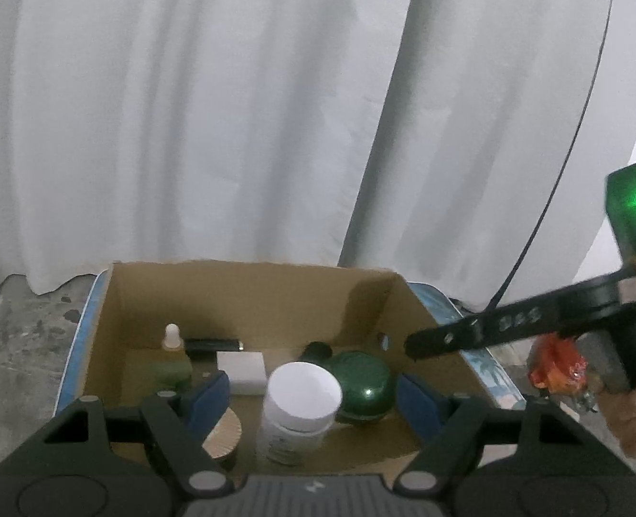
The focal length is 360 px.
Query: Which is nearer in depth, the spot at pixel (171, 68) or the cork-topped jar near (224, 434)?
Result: the cork-topped jar near (224, 434)
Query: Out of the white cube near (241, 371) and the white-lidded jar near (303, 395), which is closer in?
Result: the white-lidded jar
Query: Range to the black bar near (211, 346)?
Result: 36.0 cm
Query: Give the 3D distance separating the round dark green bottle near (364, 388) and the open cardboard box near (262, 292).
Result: 14.9 cm
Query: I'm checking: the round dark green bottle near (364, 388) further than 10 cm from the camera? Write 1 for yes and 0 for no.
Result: 1
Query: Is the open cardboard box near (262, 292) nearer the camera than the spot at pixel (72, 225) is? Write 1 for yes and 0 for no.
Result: 1
